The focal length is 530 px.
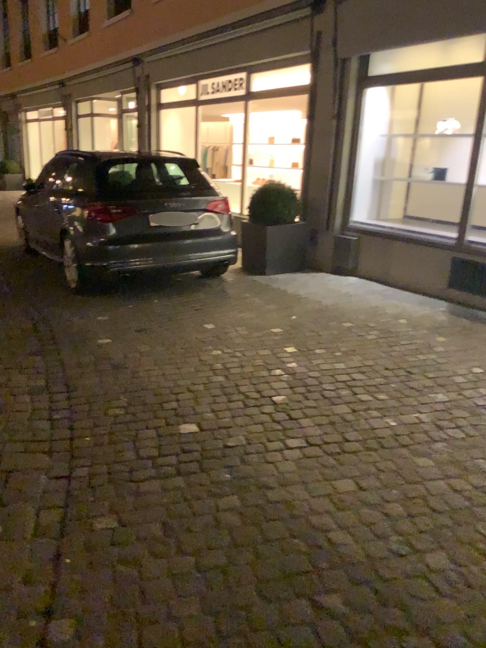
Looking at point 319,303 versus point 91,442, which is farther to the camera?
point 319,303

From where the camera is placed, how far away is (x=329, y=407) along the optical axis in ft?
9.80

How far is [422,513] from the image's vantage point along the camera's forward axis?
2.11 m

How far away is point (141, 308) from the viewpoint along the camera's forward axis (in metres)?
4.82

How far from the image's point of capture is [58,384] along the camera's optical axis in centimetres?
326

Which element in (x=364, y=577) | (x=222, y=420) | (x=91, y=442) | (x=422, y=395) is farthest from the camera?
(x=422, y=395)

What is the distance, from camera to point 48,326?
14.1 feet

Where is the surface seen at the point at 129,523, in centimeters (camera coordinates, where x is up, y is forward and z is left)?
(-79, 204, 43)

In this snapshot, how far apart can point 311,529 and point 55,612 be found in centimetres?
92

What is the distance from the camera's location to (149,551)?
1898mm

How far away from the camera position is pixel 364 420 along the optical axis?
2.85 meters

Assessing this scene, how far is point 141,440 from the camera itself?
2.65 meters

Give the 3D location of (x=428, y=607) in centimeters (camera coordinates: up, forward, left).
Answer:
(-91, 167, -58)

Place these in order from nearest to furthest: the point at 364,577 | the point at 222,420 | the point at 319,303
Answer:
the point at 364,577 < the point at 222,420 < the point at 319,303

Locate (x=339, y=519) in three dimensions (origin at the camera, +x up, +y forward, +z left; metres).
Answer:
(-0.79, 2.08, -0.38)

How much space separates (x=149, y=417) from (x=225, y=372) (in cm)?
74

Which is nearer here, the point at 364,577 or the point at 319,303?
the point at 364,577

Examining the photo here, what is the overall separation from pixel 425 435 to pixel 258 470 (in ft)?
2.98

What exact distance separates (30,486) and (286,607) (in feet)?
3.98

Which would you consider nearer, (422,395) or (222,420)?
(222,420)

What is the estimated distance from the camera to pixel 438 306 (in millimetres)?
4906

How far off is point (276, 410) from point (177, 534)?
110 centimetres

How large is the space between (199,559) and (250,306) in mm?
3195
